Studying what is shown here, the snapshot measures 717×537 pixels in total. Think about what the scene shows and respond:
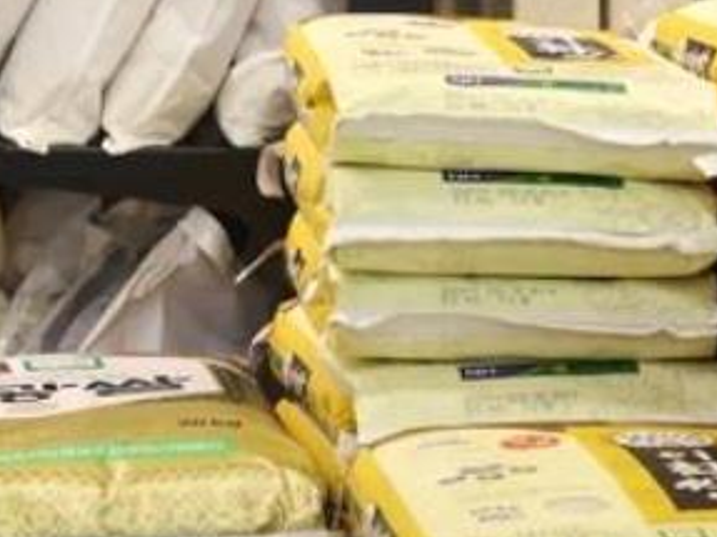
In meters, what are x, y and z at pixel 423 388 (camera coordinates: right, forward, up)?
(0.05, 1.84, -0.09)

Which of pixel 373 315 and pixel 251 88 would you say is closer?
pixel 373 315

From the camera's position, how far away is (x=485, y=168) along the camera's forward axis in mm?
1839

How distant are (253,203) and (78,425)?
1.90 feet

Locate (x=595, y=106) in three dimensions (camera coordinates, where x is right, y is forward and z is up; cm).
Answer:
(18, 183, 13)

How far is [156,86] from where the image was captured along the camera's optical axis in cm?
242

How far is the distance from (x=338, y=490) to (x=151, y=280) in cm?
76

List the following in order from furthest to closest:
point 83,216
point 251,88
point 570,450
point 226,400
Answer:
point 83,216, point 251,88, point 226,400, point 570,450

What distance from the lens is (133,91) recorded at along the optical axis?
2.43 meters

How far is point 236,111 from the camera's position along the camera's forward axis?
8.00ft

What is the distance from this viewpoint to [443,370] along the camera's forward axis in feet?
6.08

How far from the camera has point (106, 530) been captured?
1.72 metres

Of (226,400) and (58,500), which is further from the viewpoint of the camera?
(226,400)

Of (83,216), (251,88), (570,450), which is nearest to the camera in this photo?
(570,450)

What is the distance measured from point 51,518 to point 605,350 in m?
0.47

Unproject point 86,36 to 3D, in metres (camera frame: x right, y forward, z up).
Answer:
(-0.28, 2.43, 0.24)

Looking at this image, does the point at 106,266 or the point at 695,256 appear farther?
the point at 106,266

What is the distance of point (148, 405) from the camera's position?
201cm

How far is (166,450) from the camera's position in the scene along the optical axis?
1.83 meters

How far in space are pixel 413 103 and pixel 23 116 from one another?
30.0 inches

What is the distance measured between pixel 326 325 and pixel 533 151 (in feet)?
0.73

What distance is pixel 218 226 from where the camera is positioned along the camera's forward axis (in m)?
2.55

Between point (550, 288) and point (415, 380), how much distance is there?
129 millimetres
